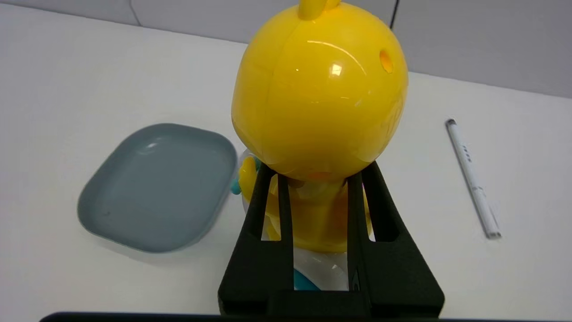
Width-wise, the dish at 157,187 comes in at 5.2 inches.
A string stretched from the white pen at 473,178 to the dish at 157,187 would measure 12.6 inches.
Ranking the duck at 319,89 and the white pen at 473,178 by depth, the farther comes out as the white pen.
